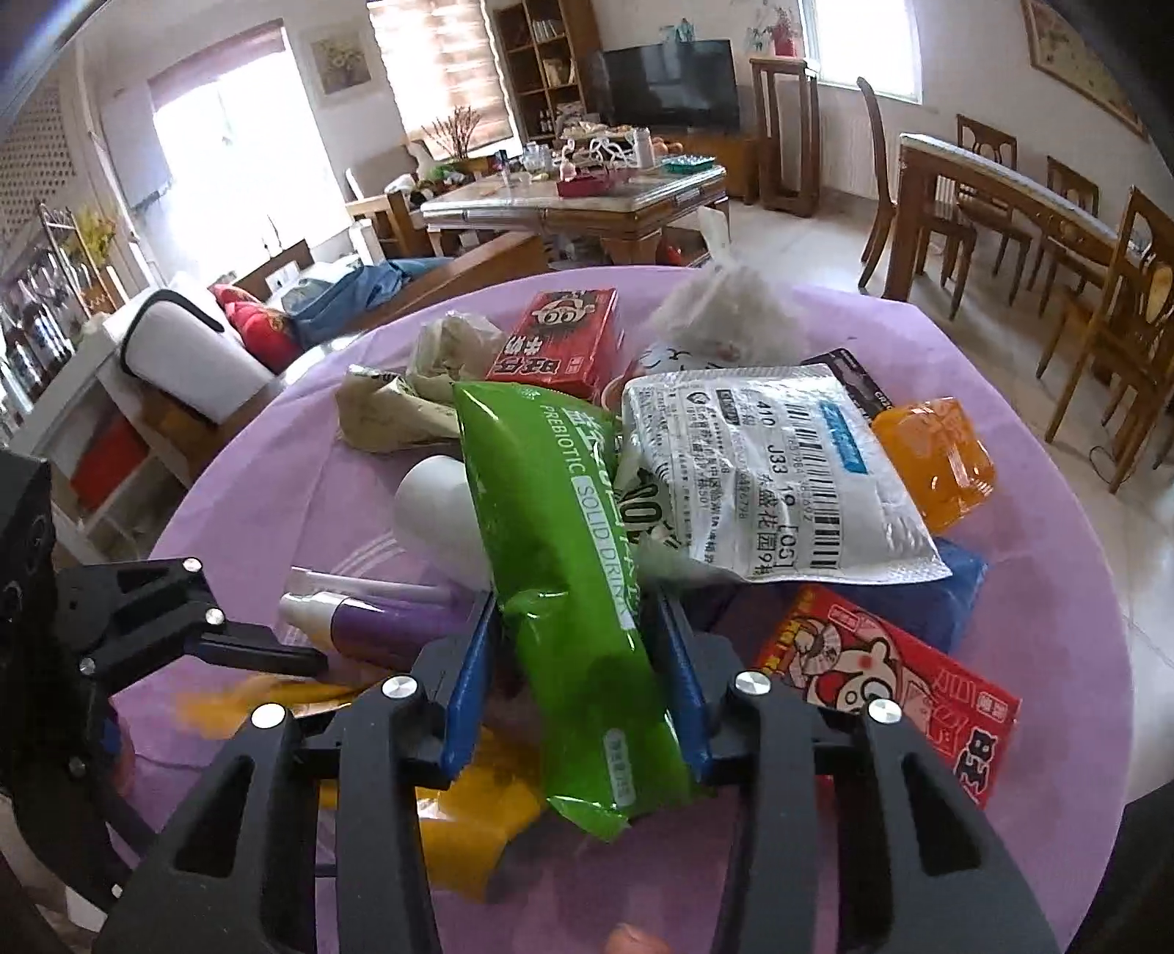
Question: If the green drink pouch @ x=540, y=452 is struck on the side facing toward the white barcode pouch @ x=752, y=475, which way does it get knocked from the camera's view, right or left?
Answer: left

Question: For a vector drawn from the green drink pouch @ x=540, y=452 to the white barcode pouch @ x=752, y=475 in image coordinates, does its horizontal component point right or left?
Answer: right

